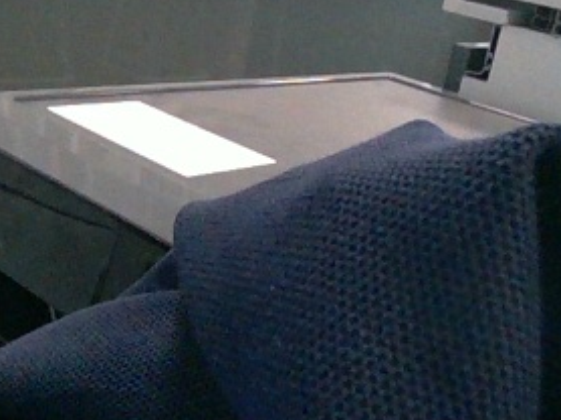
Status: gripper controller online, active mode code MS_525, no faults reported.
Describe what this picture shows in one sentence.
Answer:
A bunched piece of dark blue textured fabric is in front of a flat grey surface with a bright white rectangular patch on it.
Am I right that point (168, 146) is closer to the camera than point (426, 360), or not? (Y/N)
Answer:
N
In this picture, how far from the camera is the bunched clothes at (432, 342)?
Answer:
From where the picture was taken, the bunched clothes at (432, 342) are about 0.064 m away.
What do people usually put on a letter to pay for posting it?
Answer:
a postage stamp
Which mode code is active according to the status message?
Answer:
MS_525
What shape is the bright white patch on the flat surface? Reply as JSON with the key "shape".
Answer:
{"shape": "rectangle"}
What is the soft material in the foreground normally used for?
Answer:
making clothing
